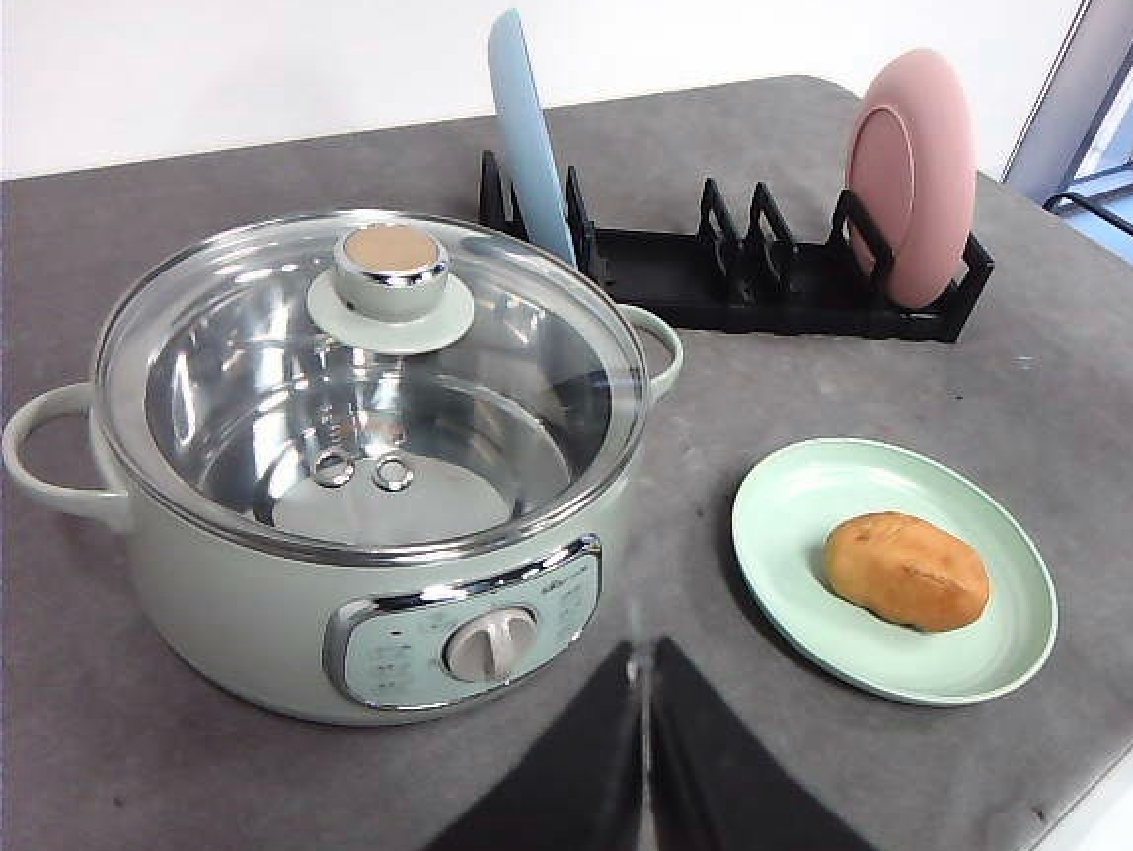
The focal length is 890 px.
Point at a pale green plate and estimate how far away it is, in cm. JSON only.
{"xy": [790, 498], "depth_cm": 59.8}
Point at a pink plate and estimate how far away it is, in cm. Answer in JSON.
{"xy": [912, 198], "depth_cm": 66.9}
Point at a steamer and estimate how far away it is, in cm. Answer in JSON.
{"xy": [239, 591], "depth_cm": 34.8}
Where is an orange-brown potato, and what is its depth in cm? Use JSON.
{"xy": [906, 571], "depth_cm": 50.9}
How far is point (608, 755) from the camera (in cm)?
9.2
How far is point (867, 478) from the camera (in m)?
0.622
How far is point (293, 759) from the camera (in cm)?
41.6
